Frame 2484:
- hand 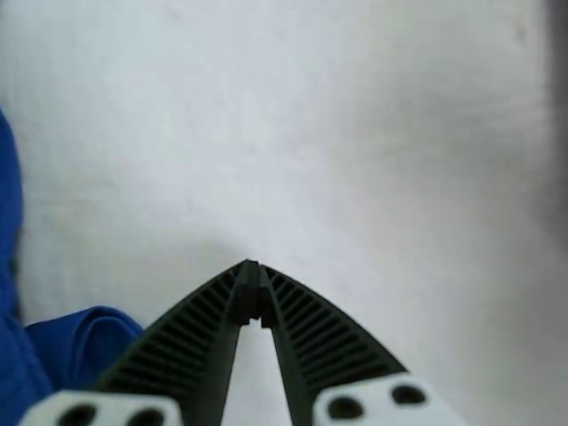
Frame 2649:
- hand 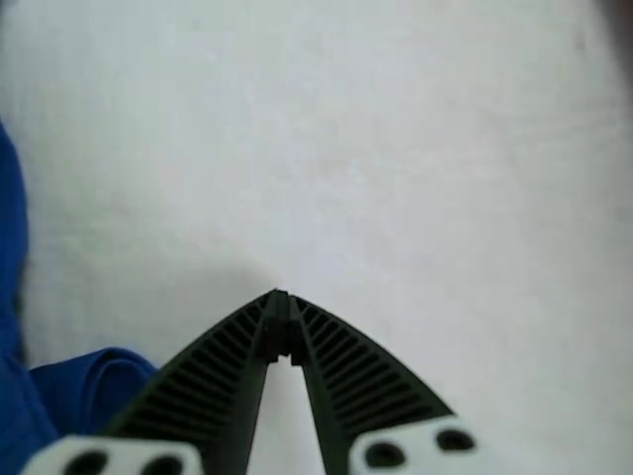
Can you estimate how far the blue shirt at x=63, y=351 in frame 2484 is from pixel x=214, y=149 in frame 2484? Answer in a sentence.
That's roughly 8.7 centimeters.
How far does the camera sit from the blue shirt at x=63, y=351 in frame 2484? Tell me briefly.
Roughly 13.7 centimeters from the viewpoint.
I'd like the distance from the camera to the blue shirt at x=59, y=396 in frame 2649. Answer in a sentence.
The blue shirt at x=59, y=396 in frame 2649 sits about 13.8 centimeters away.
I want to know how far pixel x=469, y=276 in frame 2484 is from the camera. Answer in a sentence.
It's about 14.9 centimeters away.
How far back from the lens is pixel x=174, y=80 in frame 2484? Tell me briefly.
15.0 centimeters from the camera.
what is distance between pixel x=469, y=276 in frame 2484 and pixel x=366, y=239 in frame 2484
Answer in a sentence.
That's roughly 4.0 centimeters.
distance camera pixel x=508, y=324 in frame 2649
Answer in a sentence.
It's roughly 14.9 centimeters from the lens.
